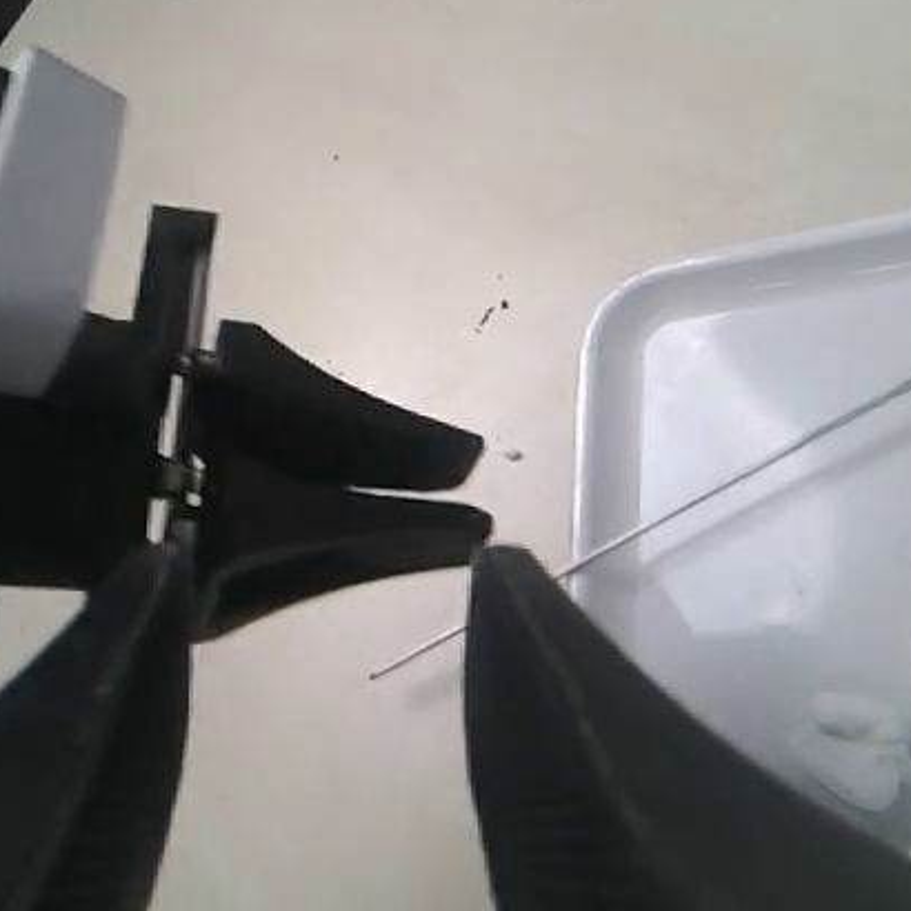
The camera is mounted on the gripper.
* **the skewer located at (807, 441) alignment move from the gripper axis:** 14 cm right, 7 cm down
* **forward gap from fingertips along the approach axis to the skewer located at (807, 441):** 20 cm
